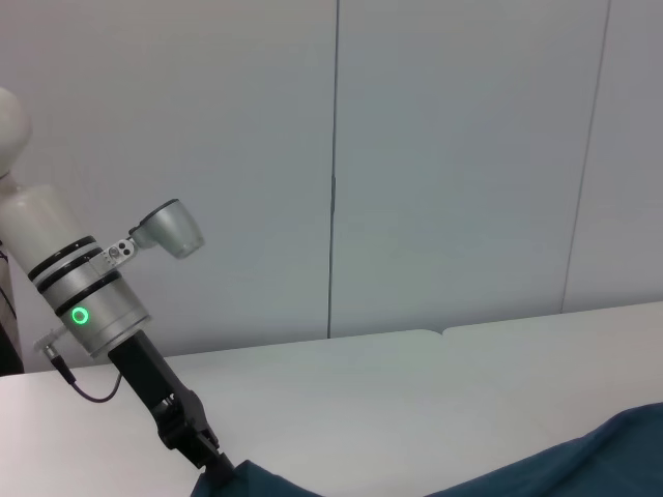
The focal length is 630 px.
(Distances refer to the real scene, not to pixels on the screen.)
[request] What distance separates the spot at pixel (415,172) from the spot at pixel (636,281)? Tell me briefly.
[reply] About 0.41 m apart.
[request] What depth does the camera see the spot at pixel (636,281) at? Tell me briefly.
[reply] It's about 0.95 m away.
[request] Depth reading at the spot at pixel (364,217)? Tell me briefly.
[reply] Depth: 0.81 m.
